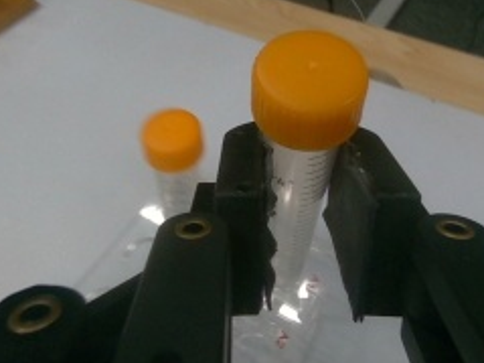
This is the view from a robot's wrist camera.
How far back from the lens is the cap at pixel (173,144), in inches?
6 inches.

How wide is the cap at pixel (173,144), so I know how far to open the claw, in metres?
0.02 metres.

